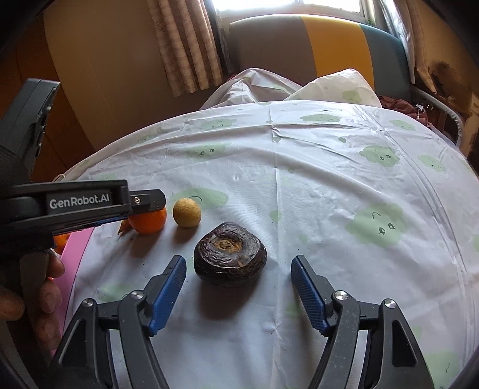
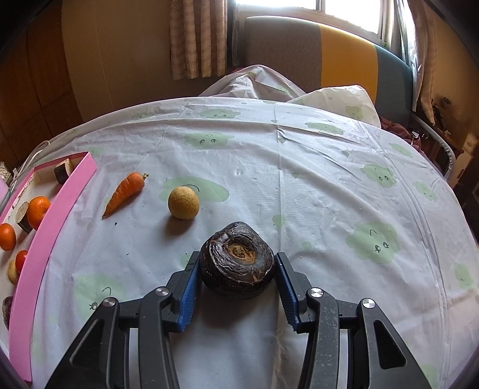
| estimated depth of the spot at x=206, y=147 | 21.3 centimeters. |
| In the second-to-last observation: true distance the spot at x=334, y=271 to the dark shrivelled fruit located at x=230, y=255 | 7.2 centimeters. |
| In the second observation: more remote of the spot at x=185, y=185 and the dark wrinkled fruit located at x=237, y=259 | The spot at x=185, y=185. |
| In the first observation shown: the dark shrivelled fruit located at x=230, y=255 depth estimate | 10.8 centimeters. |
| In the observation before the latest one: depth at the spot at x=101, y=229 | 18.6 centimeters. |
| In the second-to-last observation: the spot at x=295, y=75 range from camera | 70.3 centimeters. |
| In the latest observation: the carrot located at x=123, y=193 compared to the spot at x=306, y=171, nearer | The carrot located at x=123, y=193. |
